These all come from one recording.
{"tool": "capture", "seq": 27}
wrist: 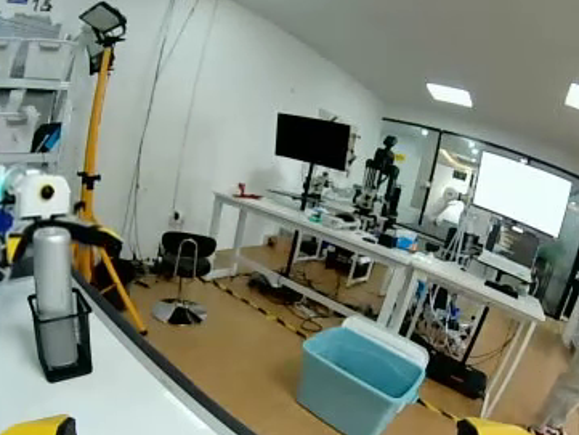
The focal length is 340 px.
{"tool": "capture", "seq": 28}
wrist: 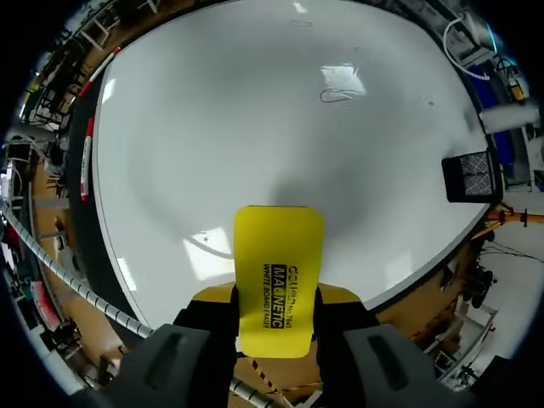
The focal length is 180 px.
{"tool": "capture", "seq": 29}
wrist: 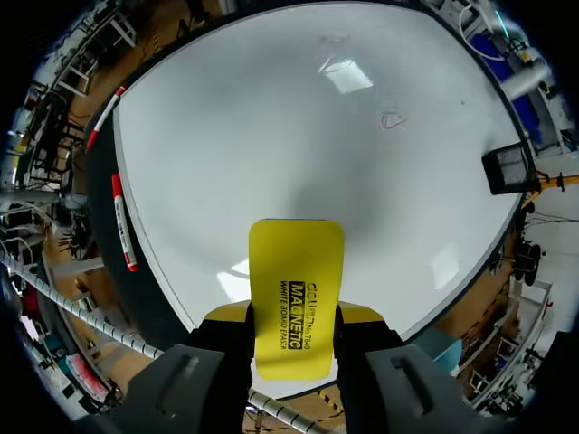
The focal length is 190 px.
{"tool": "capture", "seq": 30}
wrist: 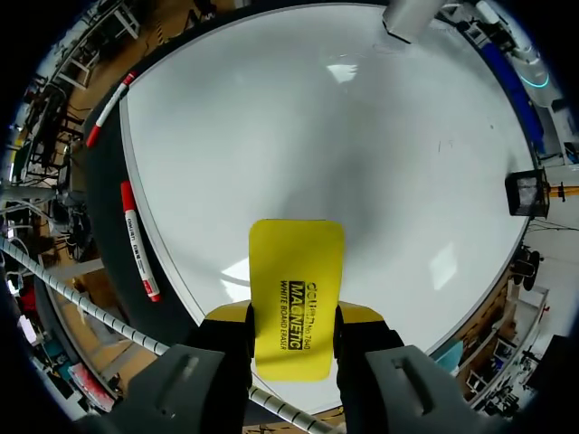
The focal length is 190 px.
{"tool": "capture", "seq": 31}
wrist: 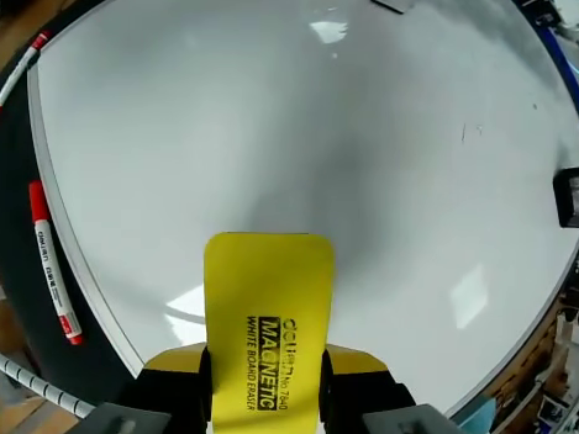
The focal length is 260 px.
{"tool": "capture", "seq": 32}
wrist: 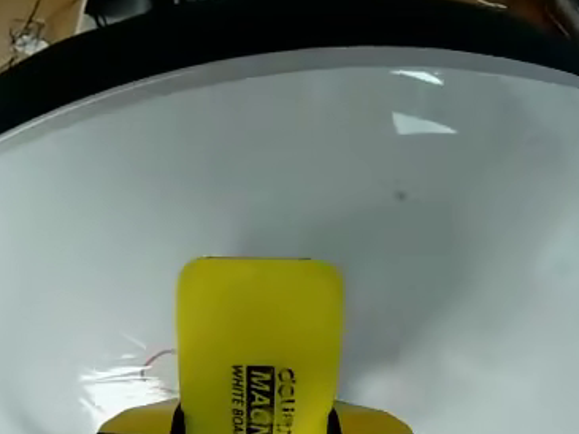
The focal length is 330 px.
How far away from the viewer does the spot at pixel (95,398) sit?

0.13 metres

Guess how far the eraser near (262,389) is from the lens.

0.08 metres

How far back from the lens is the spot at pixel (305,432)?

0.08 metres

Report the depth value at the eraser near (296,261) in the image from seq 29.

0.09 metres

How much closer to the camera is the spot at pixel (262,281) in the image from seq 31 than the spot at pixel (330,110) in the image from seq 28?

0.08 metres

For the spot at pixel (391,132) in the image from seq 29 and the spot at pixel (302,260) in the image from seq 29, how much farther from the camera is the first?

0.10 metres

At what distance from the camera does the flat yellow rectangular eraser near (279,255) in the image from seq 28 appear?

0.09 metres

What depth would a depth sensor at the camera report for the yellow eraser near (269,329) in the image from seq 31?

0.09 metres

